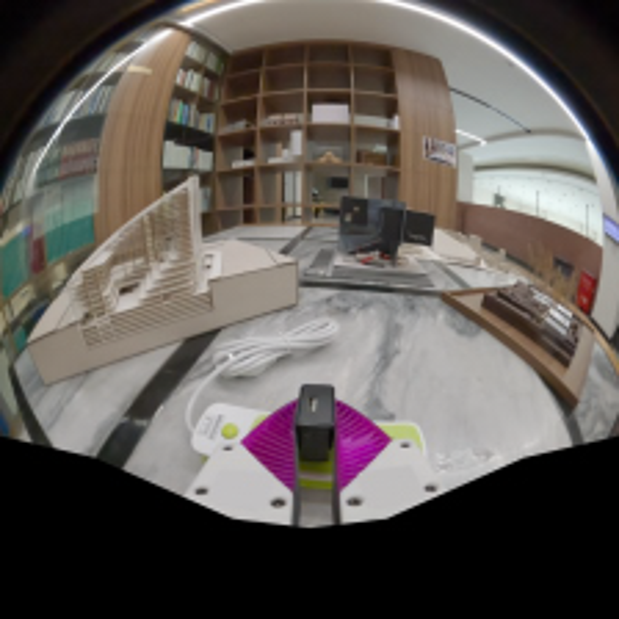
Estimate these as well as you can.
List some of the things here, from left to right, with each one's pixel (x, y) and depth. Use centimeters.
white architectural model: [156, 283]; 30.2 cm
white coiled cable: [252, 355]; 28.3 cm
black computer monitor: [366, 225]; 77.9 cm
black computer monitor: [418, 227]; 61.8 cm

